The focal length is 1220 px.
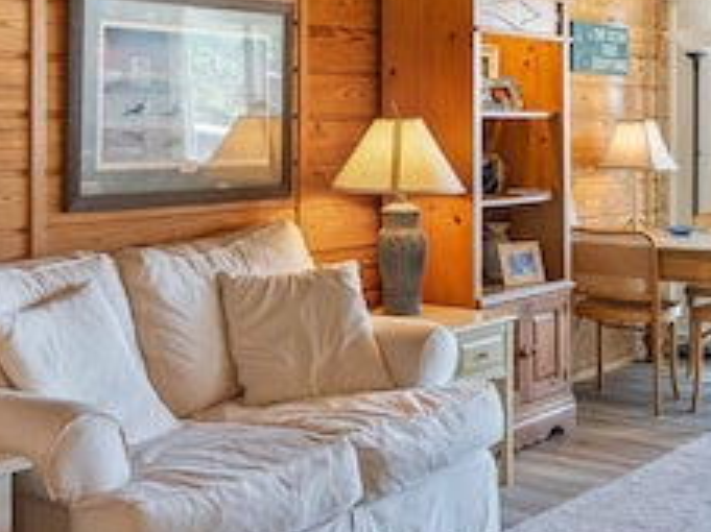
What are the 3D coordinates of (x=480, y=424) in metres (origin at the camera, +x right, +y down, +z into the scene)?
(0.39, 0.49, 3.84)

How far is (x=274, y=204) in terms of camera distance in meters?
4.51

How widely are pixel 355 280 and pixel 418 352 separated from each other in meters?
0.33

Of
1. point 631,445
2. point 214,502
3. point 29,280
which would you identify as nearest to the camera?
point 214,502

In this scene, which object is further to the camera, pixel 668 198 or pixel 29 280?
pixel 668 198

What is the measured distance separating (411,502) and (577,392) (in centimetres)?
278

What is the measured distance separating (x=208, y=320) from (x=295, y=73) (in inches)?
46.1

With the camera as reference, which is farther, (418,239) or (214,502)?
(418,239)

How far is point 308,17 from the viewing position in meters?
4.63

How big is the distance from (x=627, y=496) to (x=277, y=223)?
5.23 ft

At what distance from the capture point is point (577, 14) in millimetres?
6430

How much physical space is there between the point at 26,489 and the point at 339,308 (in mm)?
1351

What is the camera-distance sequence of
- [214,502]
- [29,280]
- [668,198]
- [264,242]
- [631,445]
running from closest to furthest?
[214,502] < [29,280] < [264,242] < [631,445] < [668,198]

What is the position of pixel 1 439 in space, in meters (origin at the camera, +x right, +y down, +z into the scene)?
(-0.82, 0.40, 2.84)

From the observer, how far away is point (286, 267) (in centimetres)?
419

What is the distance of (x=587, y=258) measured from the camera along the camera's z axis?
5.88m

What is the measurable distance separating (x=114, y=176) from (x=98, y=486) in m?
1.40

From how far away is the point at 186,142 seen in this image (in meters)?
4.13

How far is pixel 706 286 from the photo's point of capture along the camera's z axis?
5819mm

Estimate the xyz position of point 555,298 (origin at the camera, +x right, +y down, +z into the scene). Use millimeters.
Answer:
(853, 135, 5240)

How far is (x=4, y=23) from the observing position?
3.54 metres

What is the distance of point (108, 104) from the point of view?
12.6 feet

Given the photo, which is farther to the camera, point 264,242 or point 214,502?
point 264,242
